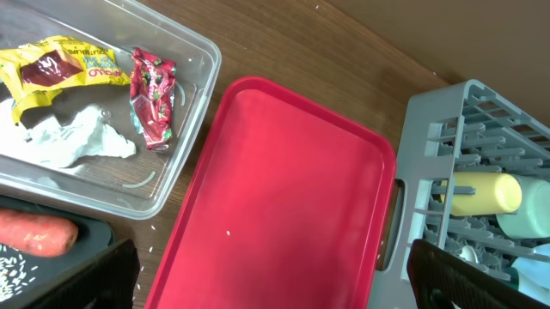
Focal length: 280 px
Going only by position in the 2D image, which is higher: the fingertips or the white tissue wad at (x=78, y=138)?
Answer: The white tissue wad at (x=78, y=138)
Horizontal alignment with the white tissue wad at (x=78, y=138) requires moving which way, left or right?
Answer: left
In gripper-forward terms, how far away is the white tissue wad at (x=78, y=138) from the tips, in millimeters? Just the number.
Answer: 202
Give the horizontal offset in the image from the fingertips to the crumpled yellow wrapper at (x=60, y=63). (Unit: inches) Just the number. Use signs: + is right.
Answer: -8.3
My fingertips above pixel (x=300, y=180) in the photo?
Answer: No
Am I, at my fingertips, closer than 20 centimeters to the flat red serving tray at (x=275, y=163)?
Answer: No
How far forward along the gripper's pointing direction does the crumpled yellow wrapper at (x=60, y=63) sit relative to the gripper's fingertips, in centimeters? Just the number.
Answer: 21.0
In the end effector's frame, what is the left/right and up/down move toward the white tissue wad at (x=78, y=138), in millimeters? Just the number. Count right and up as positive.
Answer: [-210, -42]
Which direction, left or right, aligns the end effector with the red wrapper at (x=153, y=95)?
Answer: left
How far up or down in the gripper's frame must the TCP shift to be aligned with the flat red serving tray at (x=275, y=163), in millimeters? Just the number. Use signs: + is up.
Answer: -112
